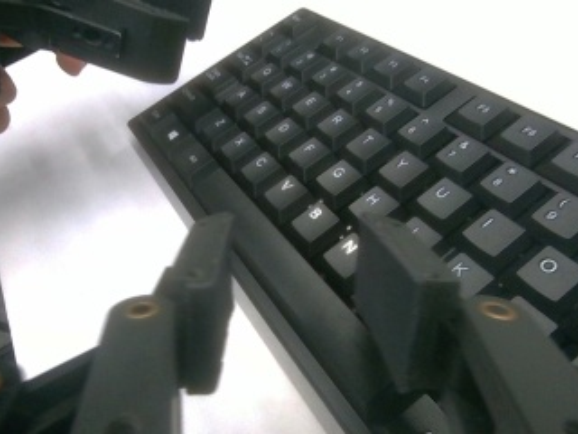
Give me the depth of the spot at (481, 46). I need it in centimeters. 21.5 cm
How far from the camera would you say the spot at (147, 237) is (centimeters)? 18.2 cm
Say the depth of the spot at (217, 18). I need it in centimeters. 29.3 cm
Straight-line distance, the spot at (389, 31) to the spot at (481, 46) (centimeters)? 5.3 cm
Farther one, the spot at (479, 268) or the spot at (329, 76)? The spot at (329, 76)
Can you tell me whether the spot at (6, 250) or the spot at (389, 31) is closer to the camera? The spot at (6, 250)
